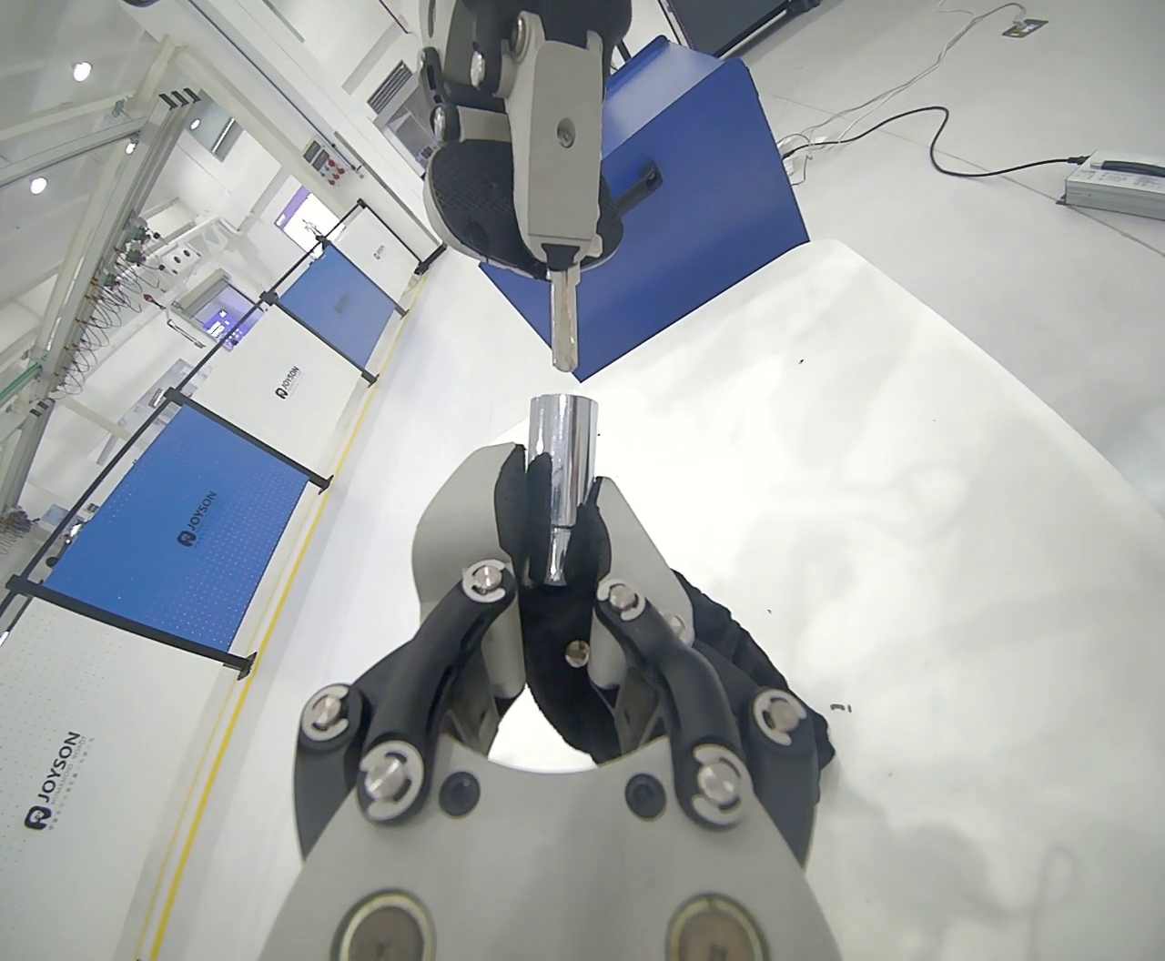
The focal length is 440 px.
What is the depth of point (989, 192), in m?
1.101
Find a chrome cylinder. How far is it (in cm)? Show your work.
Pixel: (564, 421)
Endpoints: (552, 584), (565, 394)
Size in the image = sqrt((565 - 552)**2 + (584 - 394)**2) = 190 px
Real size ~ 5.0 cm
Distance from the camera = focal length * real size / size in the image = 440 * 5.0 / 190 = 11.6 cm
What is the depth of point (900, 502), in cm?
31.2
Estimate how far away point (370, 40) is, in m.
4.284
